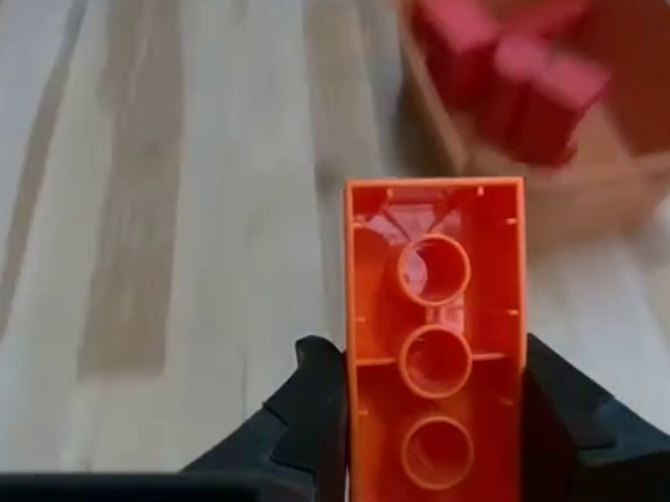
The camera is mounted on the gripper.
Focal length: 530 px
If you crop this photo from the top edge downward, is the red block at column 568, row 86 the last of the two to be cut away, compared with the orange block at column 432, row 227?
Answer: No
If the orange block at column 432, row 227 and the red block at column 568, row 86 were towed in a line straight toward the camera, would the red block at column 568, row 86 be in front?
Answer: No
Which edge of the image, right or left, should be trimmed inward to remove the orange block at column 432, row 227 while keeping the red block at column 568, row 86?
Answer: Left
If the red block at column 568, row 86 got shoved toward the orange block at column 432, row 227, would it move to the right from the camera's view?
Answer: No
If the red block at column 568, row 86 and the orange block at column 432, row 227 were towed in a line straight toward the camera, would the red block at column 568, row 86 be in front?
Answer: No
